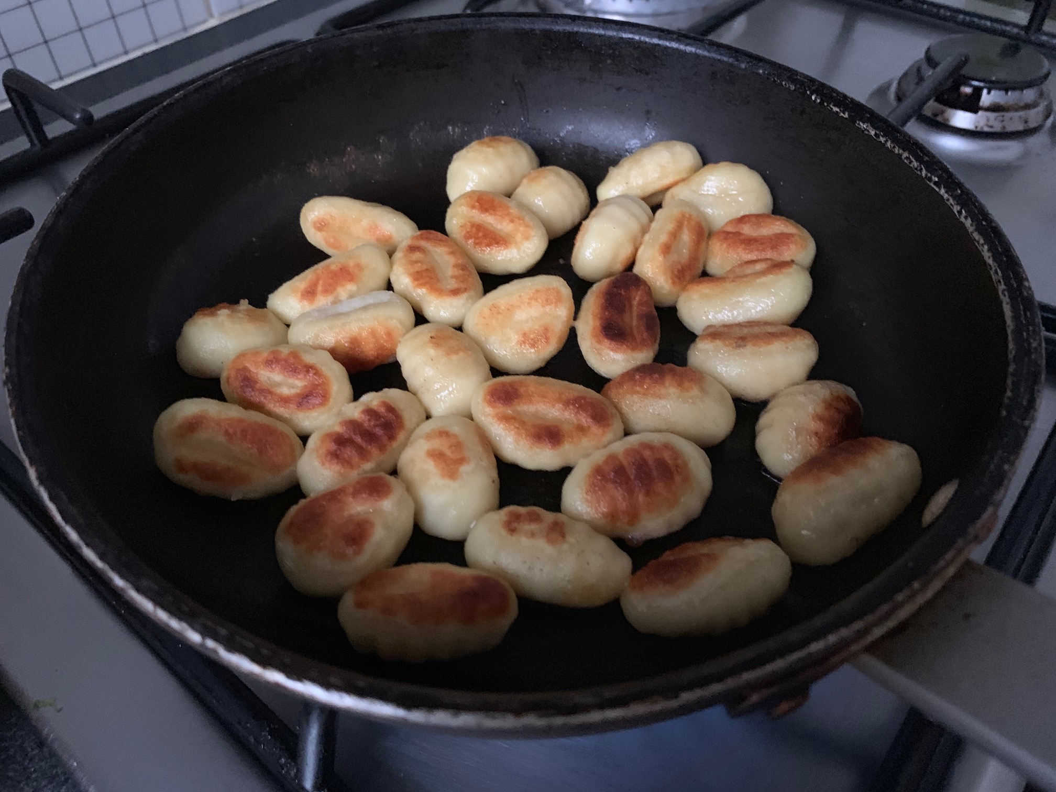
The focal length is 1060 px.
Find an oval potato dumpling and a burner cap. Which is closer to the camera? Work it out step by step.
Oval potato dumpling: at (428, 613), depth ≈ 24.7 cm
Burner cap: at (992, 61), depth ≈ 38.3 cm
Depths: 24.7 < 38.3
Closer: oval potato dumpling
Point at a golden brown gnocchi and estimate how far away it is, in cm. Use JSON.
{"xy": [548, 557], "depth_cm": 26.6}
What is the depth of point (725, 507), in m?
0.297
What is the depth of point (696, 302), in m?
0.331
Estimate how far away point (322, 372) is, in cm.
30.5
